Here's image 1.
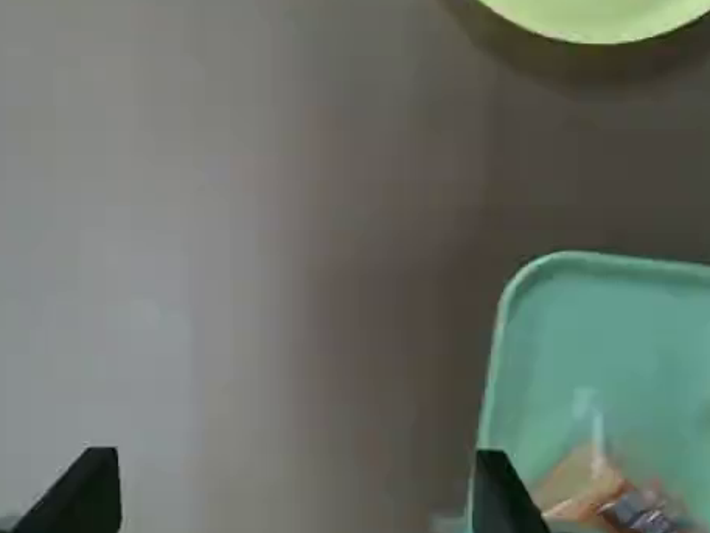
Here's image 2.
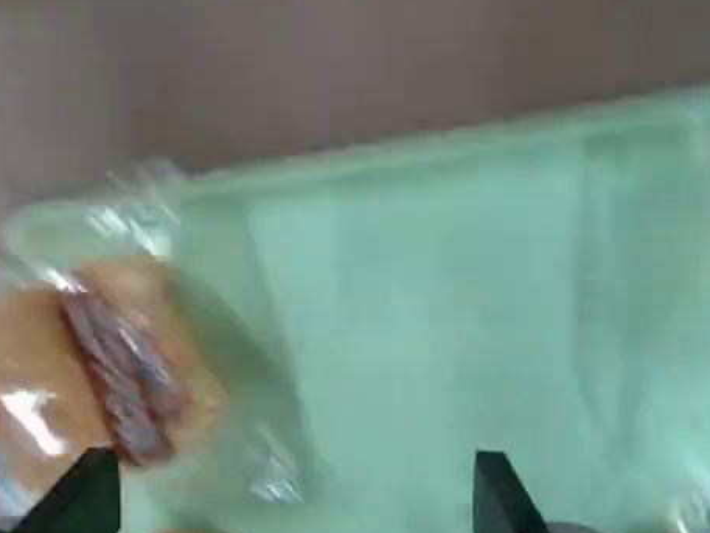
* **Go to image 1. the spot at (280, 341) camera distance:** 31.8 centimetres
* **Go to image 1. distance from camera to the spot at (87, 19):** 29.6 centimetres
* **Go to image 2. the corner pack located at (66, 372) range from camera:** 20.2 centimetres
